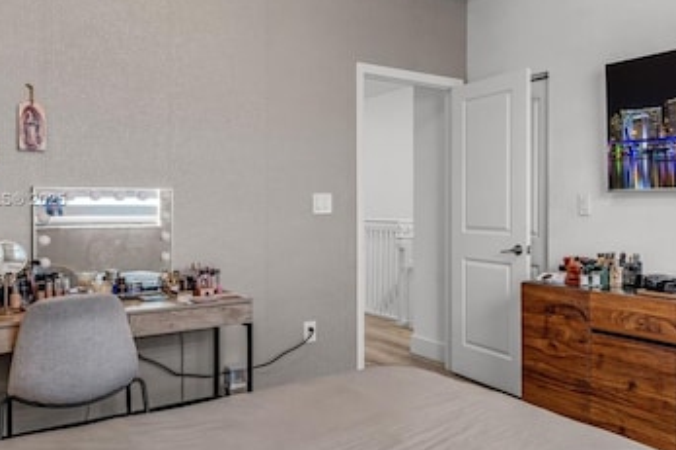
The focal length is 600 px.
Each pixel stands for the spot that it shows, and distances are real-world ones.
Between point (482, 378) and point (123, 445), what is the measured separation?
2.87m

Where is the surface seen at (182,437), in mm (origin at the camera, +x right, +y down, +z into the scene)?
(-374, 526, 1618)

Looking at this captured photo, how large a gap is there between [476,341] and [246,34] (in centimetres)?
242

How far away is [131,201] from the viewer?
3.24m

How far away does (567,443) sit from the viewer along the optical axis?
1.40 m

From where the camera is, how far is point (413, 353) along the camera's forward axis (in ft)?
16.1

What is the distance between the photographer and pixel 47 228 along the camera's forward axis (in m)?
3.07

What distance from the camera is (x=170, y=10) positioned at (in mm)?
3308

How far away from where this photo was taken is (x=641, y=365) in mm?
2571

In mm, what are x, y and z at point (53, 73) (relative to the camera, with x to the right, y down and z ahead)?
(-1299, -717, 3064)

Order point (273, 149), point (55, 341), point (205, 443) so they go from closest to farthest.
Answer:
point (205, 443), point (55, 341), point (273, 149)

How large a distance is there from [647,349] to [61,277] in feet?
8.77

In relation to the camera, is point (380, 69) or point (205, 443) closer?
point (205, 443)

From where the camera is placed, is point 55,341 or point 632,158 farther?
point 632,158

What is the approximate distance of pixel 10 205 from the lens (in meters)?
3.00

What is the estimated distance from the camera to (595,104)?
10.9ft

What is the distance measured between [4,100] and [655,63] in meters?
3.12

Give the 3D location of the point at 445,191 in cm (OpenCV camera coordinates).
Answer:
(82, -25, 449)

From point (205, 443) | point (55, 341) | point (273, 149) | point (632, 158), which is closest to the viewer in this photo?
point (205, 443)

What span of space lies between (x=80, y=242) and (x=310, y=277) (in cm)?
123

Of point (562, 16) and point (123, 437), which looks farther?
point (562, 16)

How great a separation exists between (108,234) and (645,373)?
2632mm

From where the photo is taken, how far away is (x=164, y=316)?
292 cm
